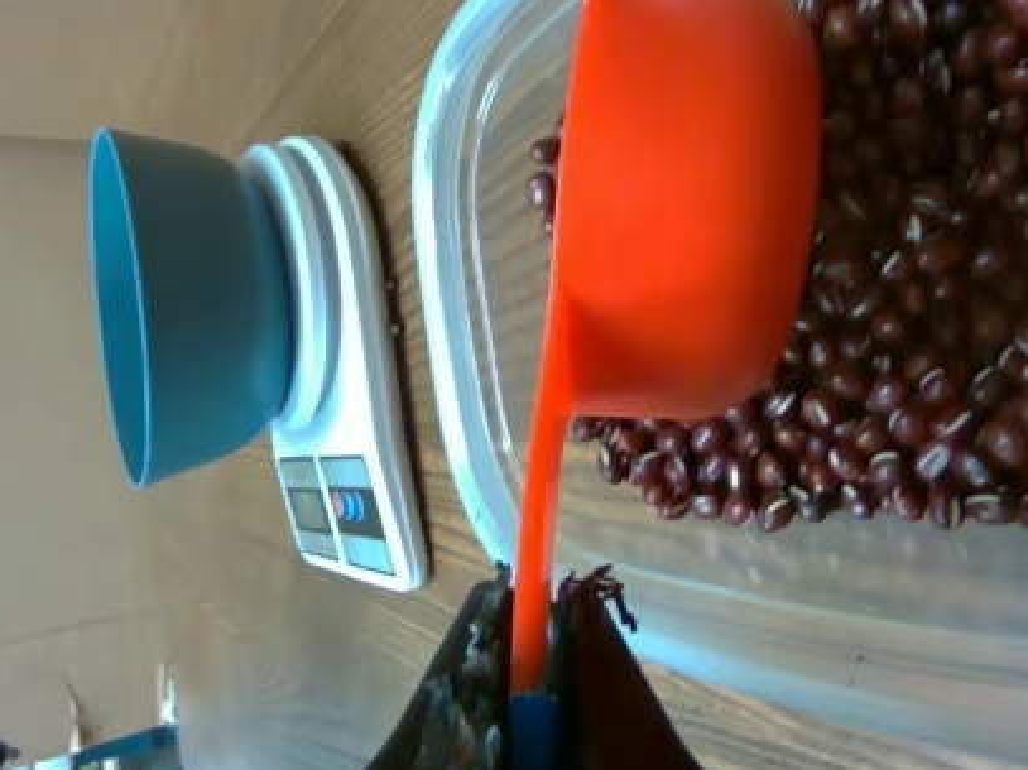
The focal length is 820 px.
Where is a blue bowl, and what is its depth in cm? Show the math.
Position in the image: (190, 268)
Edges: (176, 144), (210, 461)
Apparent size = √((210 − 176)² + (461 − 144)²) = 319 px
Actual size ≈ 13.9 cm
Depth = focal length × actual size / apparent size = 820 × 13.9 / 319 = 35.7 cm
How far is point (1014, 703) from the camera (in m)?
0.152
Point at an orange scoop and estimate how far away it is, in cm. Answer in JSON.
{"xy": [690, 170], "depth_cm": 9.9}
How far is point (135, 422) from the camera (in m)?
0.429
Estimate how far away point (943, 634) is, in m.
0.163
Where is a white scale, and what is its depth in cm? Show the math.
Position in the image: (342, 455)
Edges: (295, 137), (361, 579)
Apparent size = √((361 − 295)² + (579 − 137)²) = 447 px
Actual size ≈ 21.4 cm
Depth = focal length × actual size / apparent size = 820 × 21.4 / 447 = 39.3 cm
